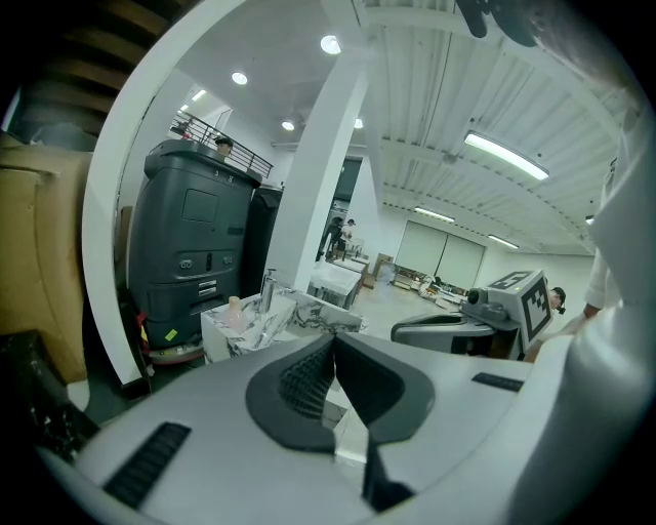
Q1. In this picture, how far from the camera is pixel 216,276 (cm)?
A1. around 69.7 cm

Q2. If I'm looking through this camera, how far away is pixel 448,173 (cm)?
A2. around 229.6 cm

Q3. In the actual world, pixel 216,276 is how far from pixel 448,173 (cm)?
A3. around 369.3 cm

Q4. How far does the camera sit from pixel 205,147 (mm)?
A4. around 400 mm

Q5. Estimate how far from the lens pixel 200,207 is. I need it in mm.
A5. around 521 mm

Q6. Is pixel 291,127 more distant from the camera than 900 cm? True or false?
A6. false

